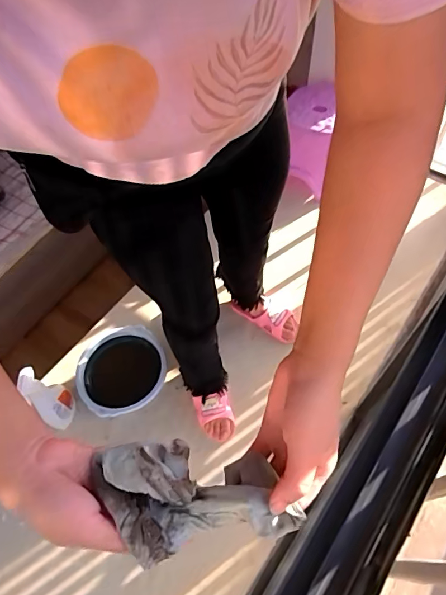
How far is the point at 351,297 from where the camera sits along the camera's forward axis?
0.32m

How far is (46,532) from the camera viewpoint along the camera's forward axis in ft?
0.95

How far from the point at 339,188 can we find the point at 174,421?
35.97 inches

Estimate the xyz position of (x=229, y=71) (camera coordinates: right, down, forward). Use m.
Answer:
(0.004, -0.147, 0.277)

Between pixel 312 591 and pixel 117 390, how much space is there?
795 mm

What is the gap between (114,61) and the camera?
0.26 m

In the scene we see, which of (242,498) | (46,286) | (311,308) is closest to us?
(242,498)

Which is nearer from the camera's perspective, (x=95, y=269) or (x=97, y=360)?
(x=97, y=360)

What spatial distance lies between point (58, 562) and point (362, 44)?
1.12m

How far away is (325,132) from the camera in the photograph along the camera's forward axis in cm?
130.9

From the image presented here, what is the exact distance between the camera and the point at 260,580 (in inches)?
36.67

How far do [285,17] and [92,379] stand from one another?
1.02m

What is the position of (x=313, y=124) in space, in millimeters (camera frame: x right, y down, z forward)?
(286, -547, 1353)

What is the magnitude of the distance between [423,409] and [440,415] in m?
0.02

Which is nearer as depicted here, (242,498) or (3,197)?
(242,498)

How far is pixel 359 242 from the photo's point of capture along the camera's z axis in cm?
31.4

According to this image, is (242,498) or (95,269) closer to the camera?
(242,498)

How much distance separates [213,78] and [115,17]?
0.07m

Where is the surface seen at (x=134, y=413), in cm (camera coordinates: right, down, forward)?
(-23.2, 30.4, 111.9)

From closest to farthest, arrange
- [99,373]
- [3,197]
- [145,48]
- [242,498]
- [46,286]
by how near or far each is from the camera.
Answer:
1. [145,48]
2. [242,498]
3. [99,373]
4. [3,197]
5. [46,286]

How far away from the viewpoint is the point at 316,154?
4.550 feet

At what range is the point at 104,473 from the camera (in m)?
0.31

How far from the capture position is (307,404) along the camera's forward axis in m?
0.30
